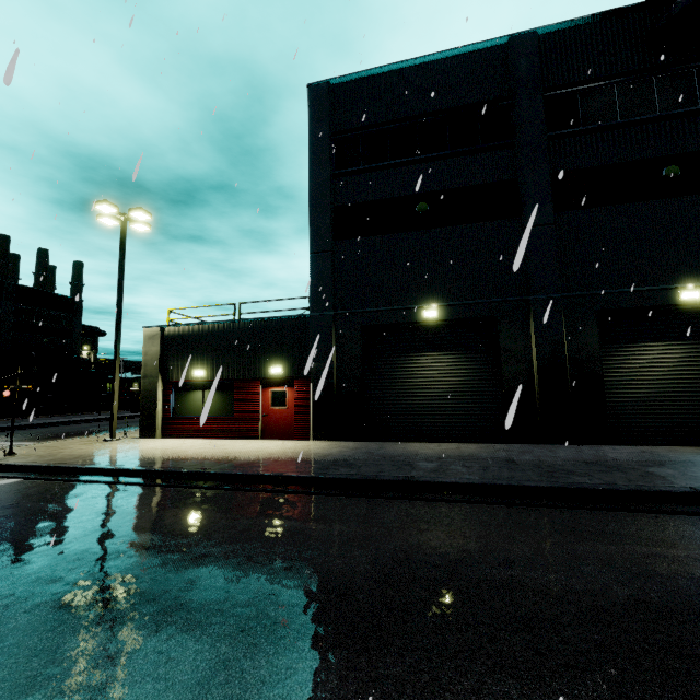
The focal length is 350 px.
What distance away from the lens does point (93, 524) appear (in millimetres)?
5938

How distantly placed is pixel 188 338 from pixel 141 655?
1393 cm

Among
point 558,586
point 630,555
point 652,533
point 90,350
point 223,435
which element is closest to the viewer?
point 558,586

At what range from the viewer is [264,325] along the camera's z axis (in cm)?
1459

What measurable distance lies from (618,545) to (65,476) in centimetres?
1203

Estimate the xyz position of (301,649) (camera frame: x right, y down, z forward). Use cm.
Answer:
(-41, 254, 297)

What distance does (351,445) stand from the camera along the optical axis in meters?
12.0

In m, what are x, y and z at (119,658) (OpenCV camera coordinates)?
(-1.91, 2.56, 2.90)

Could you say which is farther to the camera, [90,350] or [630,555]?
[90,350]

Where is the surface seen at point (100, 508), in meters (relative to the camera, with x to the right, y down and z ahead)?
(-4.85, 3.07, 6.79)

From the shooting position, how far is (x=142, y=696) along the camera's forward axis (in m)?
2.54

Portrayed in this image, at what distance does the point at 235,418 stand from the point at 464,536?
11.3 metres

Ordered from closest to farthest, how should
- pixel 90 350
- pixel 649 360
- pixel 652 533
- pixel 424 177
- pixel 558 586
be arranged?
1. pixel 558 586
2. pixel 652 533
3. pixel 649 360
4. pixel 424 177
5. pixel 90 350

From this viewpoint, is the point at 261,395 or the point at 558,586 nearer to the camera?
the point at 558,586

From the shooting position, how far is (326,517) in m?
6.00

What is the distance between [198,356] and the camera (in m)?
15.2

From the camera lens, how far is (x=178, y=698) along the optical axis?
2.52 m

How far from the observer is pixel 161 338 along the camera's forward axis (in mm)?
15570

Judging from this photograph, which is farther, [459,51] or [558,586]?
[459,51]

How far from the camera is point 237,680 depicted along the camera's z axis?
2.66m

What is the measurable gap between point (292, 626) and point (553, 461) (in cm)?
800

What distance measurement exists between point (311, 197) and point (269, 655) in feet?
47.7

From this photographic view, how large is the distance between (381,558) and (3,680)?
358 centimetres
